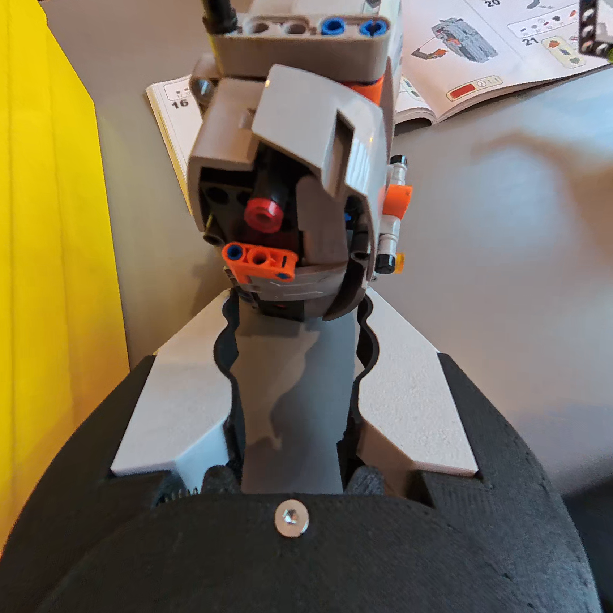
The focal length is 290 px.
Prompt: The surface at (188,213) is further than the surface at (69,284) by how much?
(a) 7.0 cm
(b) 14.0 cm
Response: a

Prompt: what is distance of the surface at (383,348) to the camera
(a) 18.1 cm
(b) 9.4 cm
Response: b

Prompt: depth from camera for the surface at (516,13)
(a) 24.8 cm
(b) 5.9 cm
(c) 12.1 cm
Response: a

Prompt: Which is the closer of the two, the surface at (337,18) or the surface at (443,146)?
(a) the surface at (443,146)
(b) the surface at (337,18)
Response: b

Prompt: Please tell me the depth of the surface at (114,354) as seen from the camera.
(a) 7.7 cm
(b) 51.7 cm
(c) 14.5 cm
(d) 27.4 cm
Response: c

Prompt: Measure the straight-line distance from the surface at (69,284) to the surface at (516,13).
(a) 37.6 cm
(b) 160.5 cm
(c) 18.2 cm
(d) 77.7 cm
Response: a

